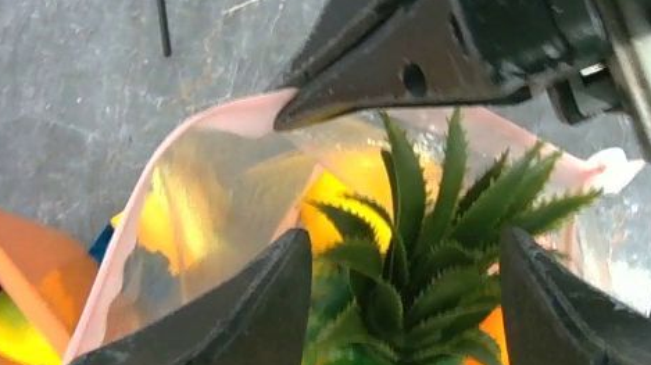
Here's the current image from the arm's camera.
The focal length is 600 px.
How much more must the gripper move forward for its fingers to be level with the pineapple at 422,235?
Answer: 19 millimeters
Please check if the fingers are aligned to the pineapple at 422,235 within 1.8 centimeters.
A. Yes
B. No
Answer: B. No
